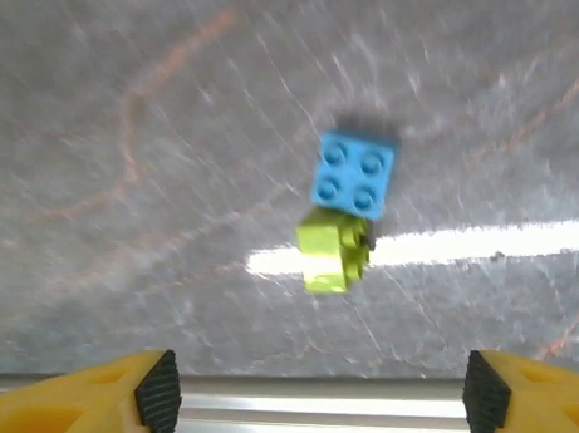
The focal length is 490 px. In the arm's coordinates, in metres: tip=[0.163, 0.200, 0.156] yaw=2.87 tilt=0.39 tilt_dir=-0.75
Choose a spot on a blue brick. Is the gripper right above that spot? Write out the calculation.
Blue brick: at (354, 175)
Going straight down, the gripper lands at: (428, 185)
Error right in the picture ≈ -0.028 m
Error up in the picture ≈ 0.007 m
Picture right, in the arm's axes = (cos(yaw), sin(yaw)) = (cos(2.87), sin(2.87)) = (-0.963, 0.268)
Picture up, in the arm's axes = (-sin(yaw), cos(yaw)) = (-0.268, -0.963)
Move = error right * picture right + error up * picture up = -0.028 * (-0.963, 0.268) + 0.007 * (-0.268, -0.963) = (0.025, -0.014) m
New position = tip + move = (0.163, 0.200) + (0.025, -0.014) = (0.188, 0.186) m
Length of the move = sqrt(0.025^2 + (-0.014)^2) = 0.029 m
Lined up (within 0.02 m)? 0.029 >= 0.02, so no
